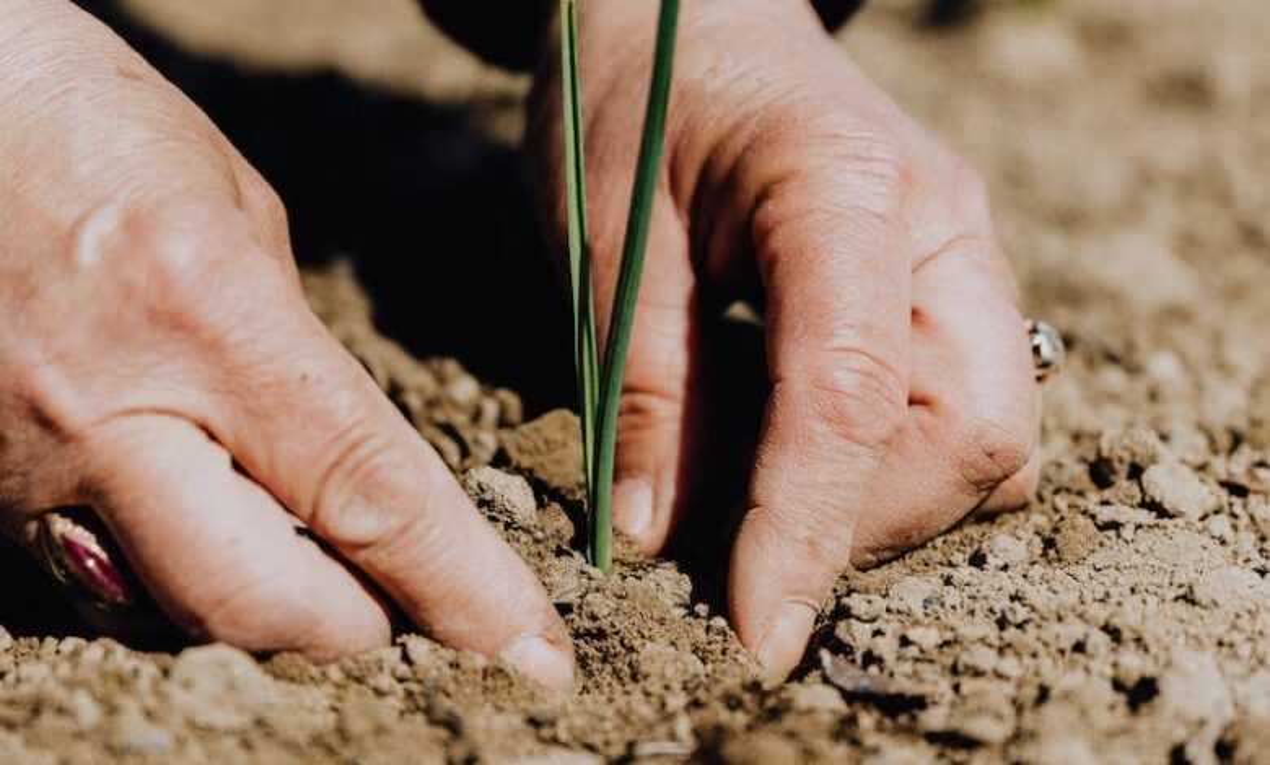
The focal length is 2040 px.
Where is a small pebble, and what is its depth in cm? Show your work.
Pixel: (1178, 490)
Endpoints: (1143, 474), (1215, 508)
Size in the image = sqrt((1215 - 1143)^2 + (508 - 474)^2) = 80 px
True size ≈ 1.2 cm
Distance from the camera = focal length * true size / size in the image = 2040 * 1.2 / 80 = 30.6 cm
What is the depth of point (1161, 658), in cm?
26.2
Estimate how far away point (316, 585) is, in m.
0.256
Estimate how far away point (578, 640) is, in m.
0.282
